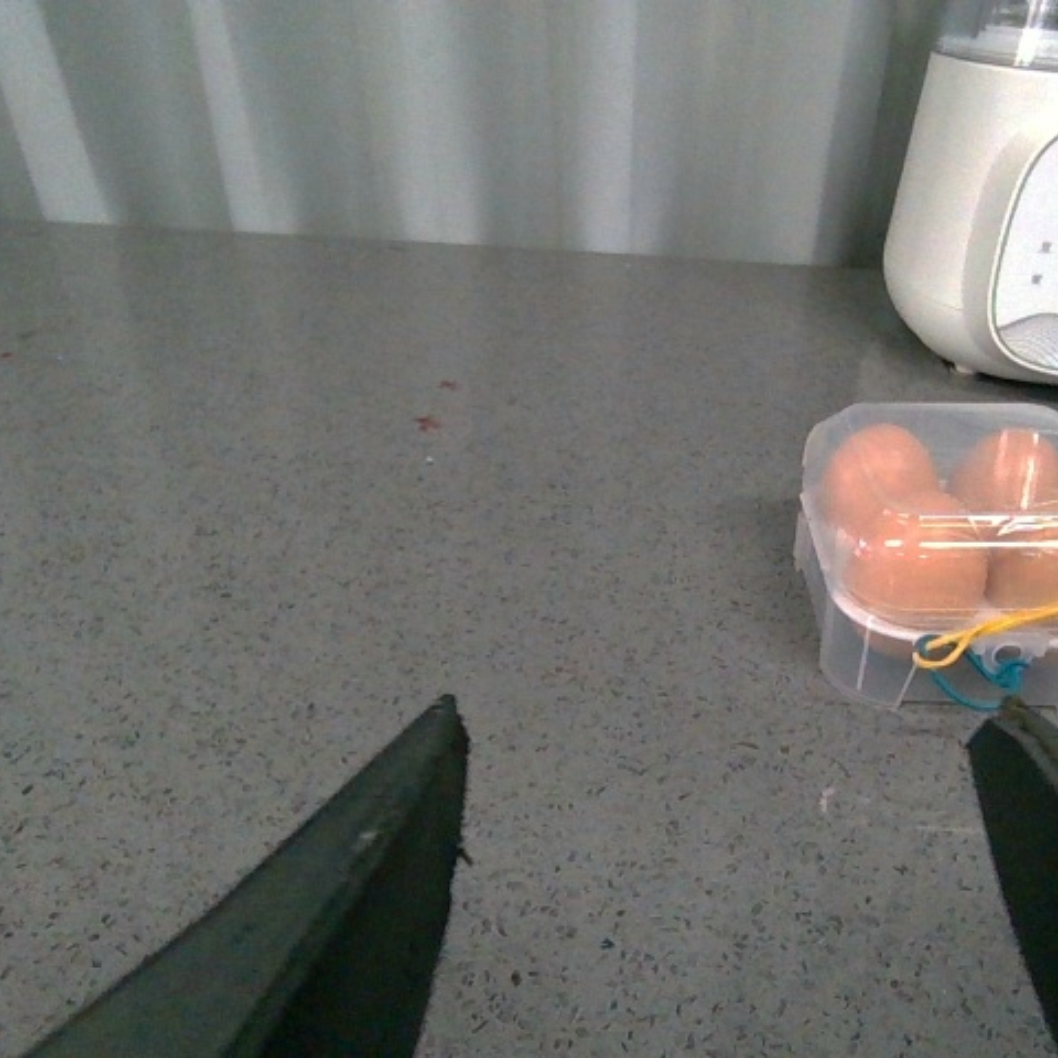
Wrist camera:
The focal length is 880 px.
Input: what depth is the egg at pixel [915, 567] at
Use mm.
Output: The depth is 258 millimetres.
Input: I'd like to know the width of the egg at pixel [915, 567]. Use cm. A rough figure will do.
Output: roughly 4 centimetres
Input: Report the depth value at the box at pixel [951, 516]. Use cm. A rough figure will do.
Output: It's about 26 centimetres away.
